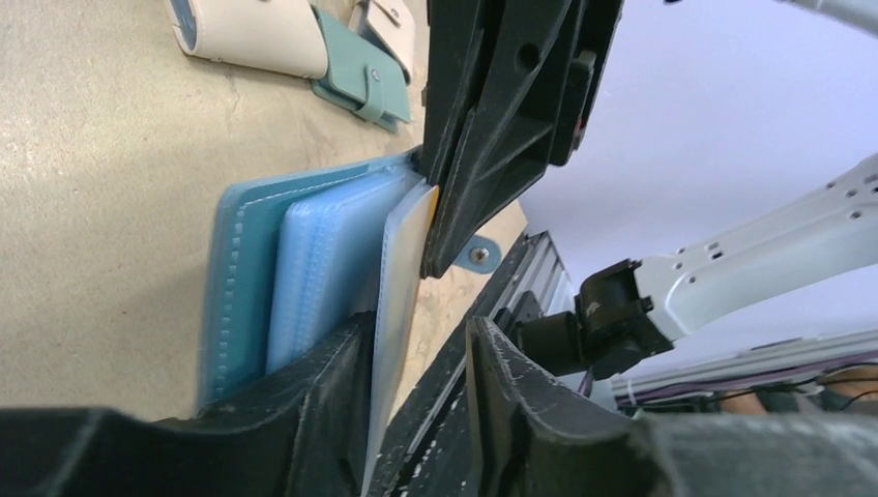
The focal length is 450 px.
The card holder @ 254,33 is positioned to the gripper's left.
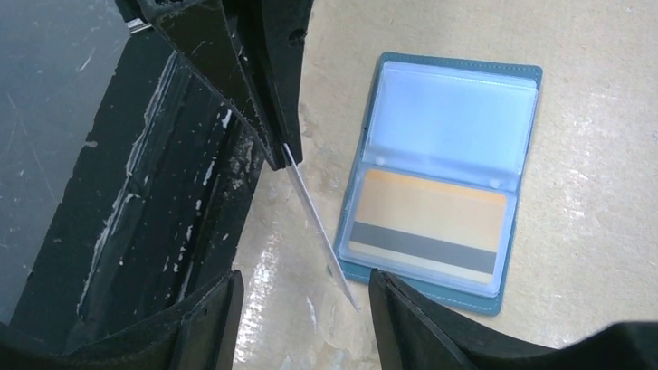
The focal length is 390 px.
The card holder @ 433,190 is positioned to the gripper's right.
